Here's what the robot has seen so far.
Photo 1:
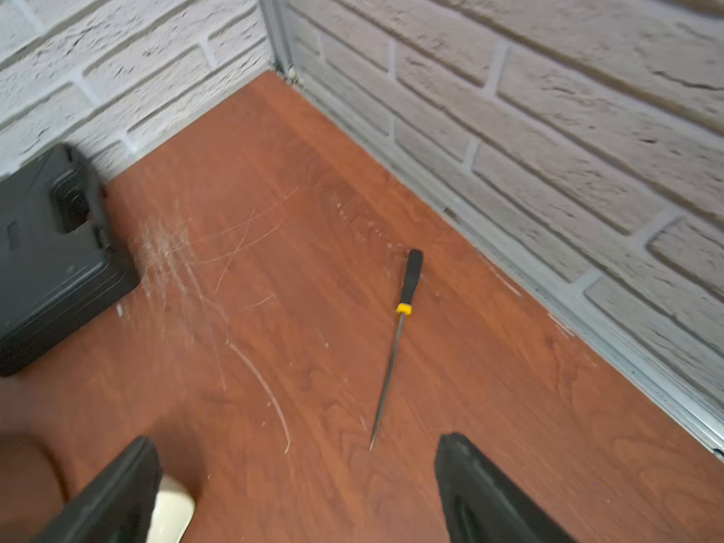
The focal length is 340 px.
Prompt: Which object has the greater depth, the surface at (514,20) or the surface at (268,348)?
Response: the surface at (268,348)

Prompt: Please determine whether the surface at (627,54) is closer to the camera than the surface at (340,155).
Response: yes

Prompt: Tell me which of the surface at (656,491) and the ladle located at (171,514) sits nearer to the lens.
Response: the ladle located at (171,514)

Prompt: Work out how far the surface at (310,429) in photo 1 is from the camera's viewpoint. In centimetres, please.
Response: 29.8 centimetres

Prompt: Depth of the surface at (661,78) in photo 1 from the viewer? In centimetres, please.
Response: 21.8 centimetres

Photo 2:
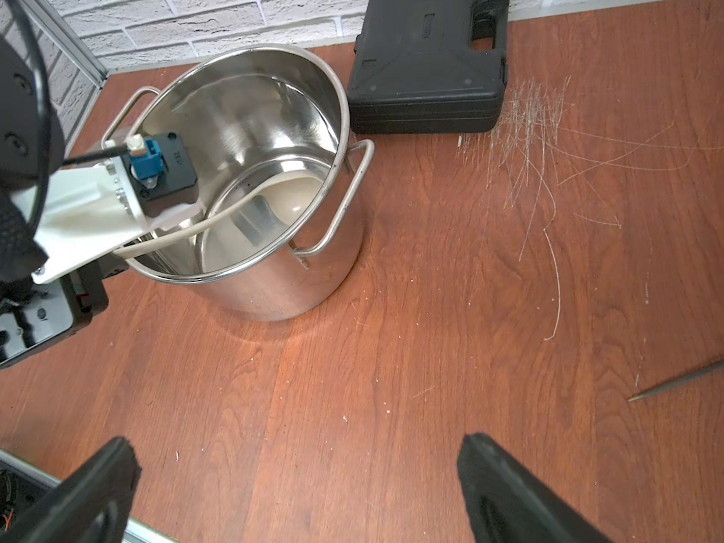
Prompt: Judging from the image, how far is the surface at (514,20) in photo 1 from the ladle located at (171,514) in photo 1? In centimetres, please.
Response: 42.6 centimetres

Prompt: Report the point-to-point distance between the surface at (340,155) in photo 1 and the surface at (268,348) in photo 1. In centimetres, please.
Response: 24.2 centimetres

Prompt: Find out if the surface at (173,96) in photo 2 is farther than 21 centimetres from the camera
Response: yes

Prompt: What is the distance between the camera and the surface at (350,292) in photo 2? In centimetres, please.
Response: 41.4 centimetres

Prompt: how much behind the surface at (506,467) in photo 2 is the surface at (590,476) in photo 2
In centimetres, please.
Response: 24.2 centimetres

